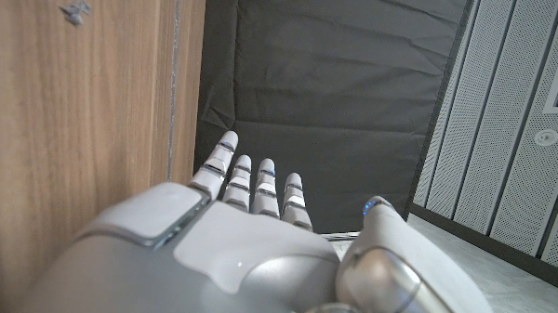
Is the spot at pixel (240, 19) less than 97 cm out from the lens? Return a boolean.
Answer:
true
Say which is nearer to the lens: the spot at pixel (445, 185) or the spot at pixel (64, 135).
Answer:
the spot at pixel (64, 135)
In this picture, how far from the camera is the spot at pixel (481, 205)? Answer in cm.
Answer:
114.5 cm
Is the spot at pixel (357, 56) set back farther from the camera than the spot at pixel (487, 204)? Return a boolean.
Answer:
false
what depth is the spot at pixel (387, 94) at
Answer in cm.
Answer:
71.3 cm
